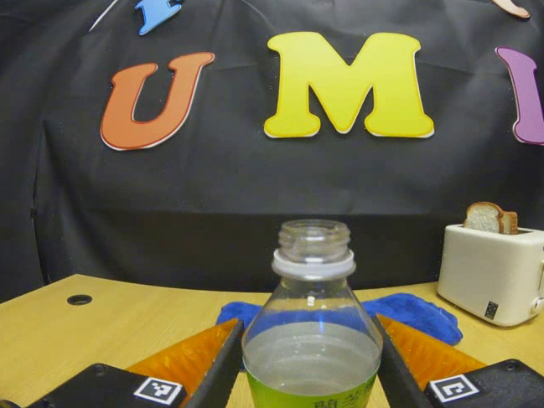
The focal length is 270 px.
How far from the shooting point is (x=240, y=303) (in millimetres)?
390

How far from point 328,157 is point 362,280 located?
261mm

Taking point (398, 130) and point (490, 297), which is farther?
point (398, 130)

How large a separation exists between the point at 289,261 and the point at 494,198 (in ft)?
1.771

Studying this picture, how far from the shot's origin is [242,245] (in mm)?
469

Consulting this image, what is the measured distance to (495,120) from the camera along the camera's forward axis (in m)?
0.389

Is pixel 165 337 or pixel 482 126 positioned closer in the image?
pixel 165 337

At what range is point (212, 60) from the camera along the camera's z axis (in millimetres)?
508

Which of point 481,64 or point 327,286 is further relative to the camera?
point 481,64

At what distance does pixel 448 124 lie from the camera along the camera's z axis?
41.5 centimetres

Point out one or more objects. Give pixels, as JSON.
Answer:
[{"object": "water bottle", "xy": [312, 374]}]

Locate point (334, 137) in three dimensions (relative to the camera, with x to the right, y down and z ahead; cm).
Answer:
(10.7, -13.2, 44.5)

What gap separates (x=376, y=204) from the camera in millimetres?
430

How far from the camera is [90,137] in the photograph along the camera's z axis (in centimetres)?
52.2

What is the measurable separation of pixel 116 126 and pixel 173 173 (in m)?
0.221

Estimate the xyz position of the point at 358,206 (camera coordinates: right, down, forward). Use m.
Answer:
(0.145, 0.004, 0.433)

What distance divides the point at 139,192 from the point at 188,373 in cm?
48.1

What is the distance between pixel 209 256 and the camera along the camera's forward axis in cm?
48.3
